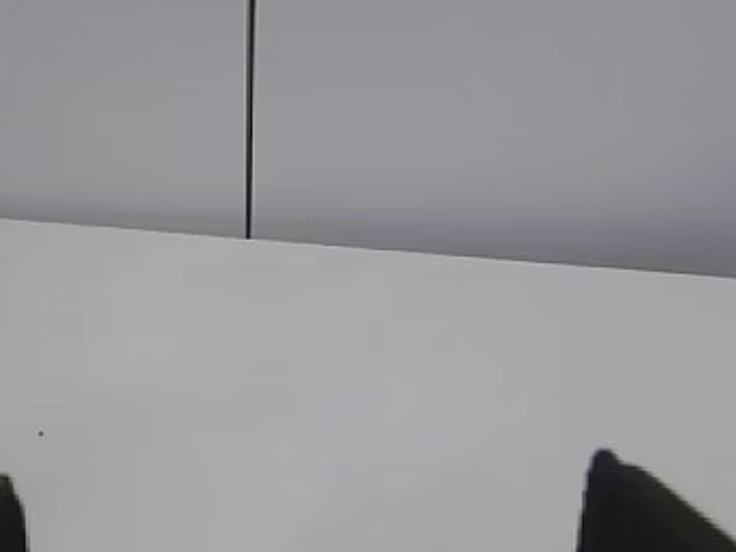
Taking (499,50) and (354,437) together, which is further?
(499,50)

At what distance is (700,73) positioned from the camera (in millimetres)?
665

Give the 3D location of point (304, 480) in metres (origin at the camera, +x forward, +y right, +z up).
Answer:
(0.498, -0.030, -0.098)

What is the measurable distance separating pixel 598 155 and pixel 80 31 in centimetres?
33.5

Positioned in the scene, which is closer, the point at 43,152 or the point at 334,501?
the point at 334,501

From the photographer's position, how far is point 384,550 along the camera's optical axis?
0.464 meters

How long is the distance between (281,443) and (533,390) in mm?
146

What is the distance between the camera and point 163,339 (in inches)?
23.19

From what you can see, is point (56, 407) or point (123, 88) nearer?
point (56, 407)

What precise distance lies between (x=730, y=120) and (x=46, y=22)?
0.430 meters

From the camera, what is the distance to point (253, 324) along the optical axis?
24.05 inches

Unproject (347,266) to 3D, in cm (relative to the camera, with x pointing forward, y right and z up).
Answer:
(67.4, -1.3, 0.6)

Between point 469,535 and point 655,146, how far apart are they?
1.064 feet

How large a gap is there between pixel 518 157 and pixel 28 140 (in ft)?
1.047

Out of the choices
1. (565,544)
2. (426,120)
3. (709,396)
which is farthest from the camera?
(426,120)

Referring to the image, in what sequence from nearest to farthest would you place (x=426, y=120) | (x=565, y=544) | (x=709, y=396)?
(x=565, y=544) → (x=709, y=396) → (x=426, y=120)

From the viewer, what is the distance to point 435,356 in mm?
596

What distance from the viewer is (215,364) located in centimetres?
57.3

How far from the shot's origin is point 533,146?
68.6cm

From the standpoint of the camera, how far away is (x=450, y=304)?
2.112 feet

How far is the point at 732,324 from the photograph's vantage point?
650 mm

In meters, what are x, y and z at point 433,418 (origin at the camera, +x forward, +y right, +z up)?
(0.548, 0.034, -0.074)

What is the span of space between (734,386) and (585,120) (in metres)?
0.192
